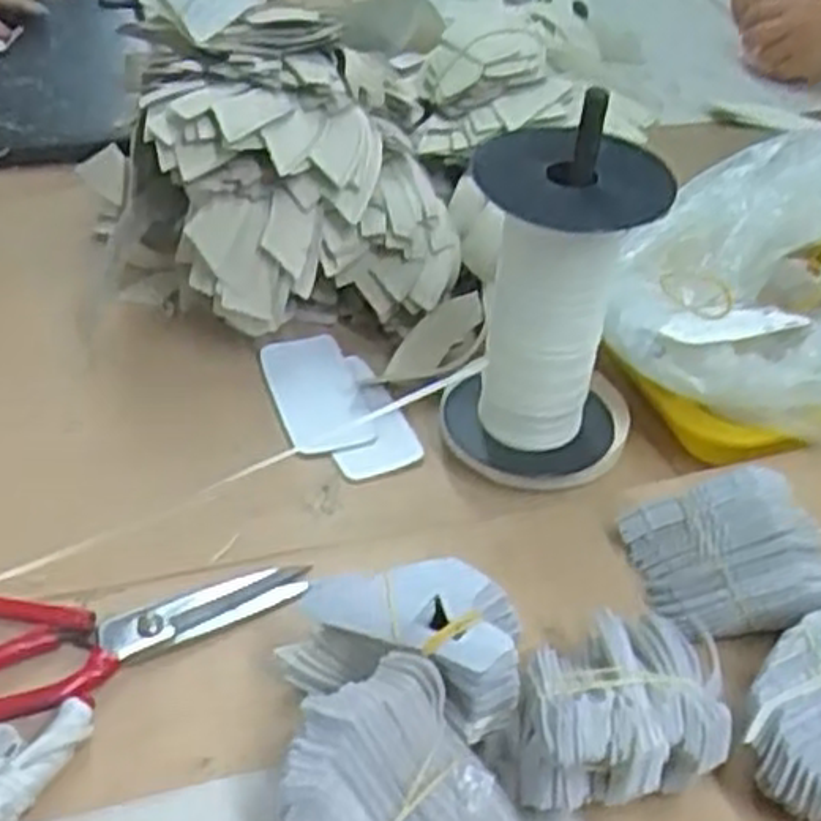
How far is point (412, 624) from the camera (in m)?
0.418
